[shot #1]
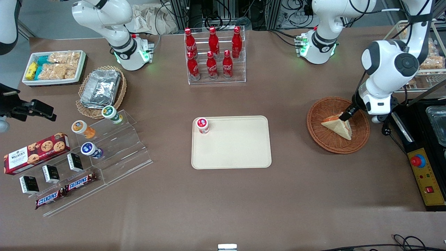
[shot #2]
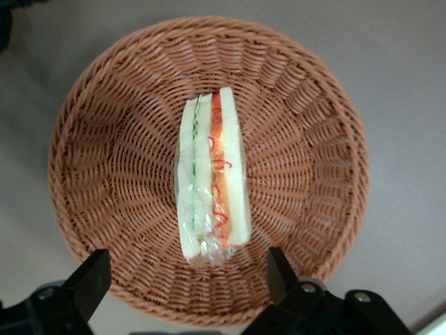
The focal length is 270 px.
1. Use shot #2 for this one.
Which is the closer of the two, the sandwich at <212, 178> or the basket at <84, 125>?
The sandwich
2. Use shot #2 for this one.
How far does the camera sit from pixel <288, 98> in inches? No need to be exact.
10 inches
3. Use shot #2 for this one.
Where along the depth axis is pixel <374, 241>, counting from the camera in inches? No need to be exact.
12 inches
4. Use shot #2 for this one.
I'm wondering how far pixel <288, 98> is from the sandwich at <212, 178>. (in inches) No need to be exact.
5 inches
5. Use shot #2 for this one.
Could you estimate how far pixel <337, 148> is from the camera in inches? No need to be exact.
10 inches
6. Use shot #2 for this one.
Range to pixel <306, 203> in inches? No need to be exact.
12 inches
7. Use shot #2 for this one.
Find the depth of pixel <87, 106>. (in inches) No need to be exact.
9 inches
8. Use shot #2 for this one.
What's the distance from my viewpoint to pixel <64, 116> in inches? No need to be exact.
9 inches
